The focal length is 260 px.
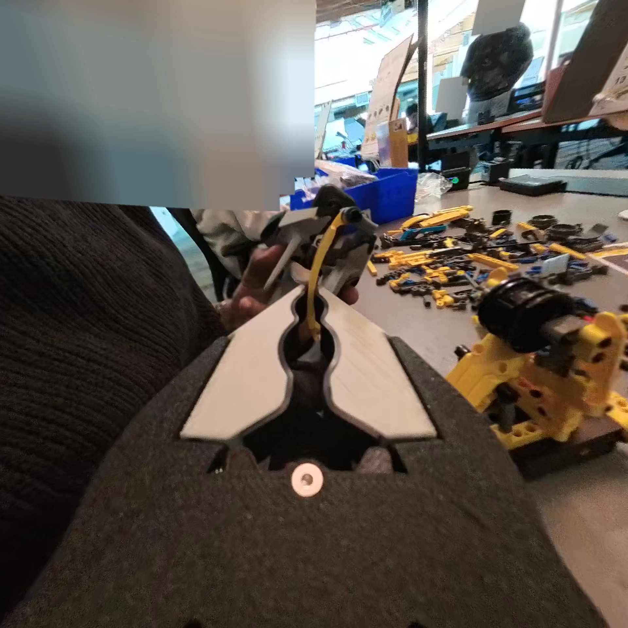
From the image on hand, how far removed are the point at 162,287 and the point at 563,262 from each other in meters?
0.43

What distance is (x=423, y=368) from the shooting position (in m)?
0.08

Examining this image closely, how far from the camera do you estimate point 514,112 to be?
2.64 metres

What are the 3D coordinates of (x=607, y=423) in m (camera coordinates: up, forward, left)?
(-0.060, 0.145, -0.162)

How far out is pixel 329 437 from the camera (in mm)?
214

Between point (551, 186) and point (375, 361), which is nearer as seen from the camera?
point (375, 361)

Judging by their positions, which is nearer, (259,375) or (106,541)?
(106,541)

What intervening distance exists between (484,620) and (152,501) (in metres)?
0.06

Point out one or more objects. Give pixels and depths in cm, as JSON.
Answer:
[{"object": "small dark knob", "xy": [352, 215], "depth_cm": 12.6}, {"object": "black wheel", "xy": [523, 315], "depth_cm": 11.1}]

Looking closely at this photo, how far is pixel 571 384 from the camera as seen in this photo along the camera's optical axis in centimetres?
11.7

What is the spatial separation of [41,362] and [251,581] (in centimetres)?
16.6

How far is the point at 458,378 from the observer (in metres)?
0.15

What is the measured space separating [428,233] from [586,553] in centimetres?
46.3

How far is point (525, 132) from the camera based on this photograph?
195.0 cm

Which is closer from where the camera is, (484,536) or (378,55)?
(484,536)

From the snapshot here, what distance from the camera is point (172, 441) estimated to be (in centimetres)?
6.3

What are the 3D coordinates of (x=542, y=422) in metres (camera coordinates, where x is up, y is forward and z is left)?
(-0.059, 0.143, -0.123)

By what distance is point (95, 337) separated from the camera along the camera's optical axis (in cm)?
17.1
